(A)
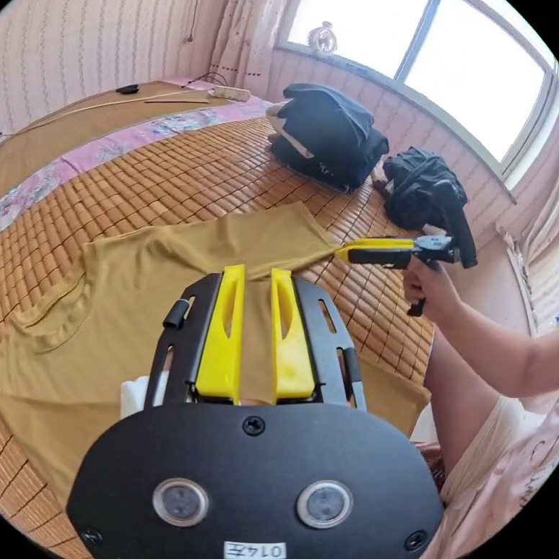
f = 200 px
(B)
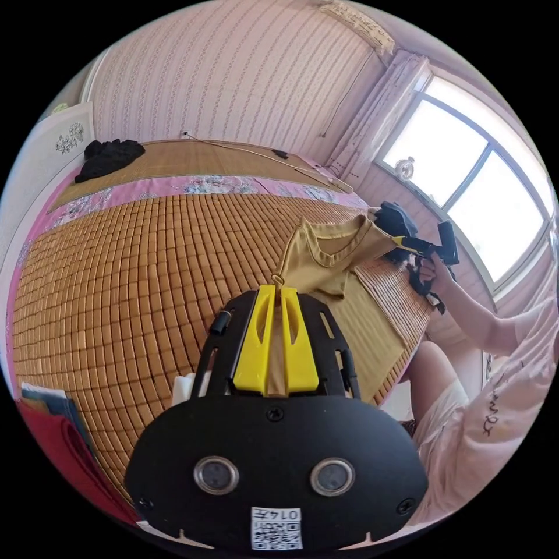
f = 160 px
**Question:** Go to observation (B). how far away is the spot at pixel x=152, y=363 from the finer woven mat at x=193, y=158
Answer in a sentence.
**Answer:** distance from the finer woven mat at x=193, y=158 to the spot at pixel x=152, y=363 is roughly 104.6cm

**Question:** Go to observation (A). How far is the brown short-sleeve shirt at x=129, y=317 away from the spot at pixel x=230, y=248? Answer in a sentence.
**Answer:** distance from the brown short-sleeve shirt at x=129, y=317 to the spot at pixel x=230, y=248 is roughly 18.1cm

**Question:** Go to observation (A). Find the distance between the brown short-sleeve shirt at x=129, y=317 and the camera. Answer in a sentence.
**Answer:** The estimated depth of the brown short-sleeve shirt at x=129, y=317 from the camera is 21.6cm.

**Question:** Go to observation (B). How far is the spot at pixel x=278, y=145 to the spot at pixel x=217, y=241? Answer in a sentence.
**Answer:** The direct distance between the spot at pixel x=278, y=145 and the spot at pixel x=217, y=241 works out to 169.3cm.

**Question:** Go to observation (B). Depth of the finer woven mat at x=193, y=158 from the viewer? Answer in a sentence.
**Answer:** The camera is separated from the finer woven mat at x=193, y=158 by 69.6cm.

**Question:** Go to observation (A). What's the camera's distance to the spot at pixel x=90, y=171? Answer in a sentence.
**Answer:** As far as I can tell, the spot at pixel x=90, y=171 is 30.3cm from the camera.

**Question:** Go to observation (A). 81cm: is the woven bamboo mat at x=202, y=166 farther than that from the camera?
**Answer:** no

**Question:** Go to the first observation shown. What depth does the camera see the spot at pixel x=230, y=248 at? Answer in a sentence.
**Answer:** The spot at pixel x=230, y=248 lies at roughly 31.6cm from the camera.

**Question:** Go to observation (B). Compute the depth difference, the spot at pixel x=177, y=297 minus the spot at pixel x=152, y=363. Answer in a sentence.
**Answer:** Along the optical axis, the spot at pixel x=177, y=297 is offset behind the spot at pixel x=152, y=363 by 8.4cm.

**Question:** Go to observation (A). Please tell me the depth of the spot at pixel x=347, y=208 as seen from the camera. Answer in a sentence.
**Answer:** The camera is separated from the spot at pixel x=347, y=208 by 47.8cm.

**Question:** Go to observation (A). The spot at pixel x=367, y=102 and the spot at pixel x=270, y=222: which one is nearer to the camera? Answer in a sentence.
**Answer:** Of the spot at pixel x=367, y=102 and the spot at pixel x=270, y=222, the camera is closer to the spot at pixel x=270, y=222.

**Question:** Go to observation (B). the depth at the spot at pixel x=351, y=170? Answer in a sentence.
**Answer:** The depth of the spot at pixel x=351, y=170 is 153.1cm.

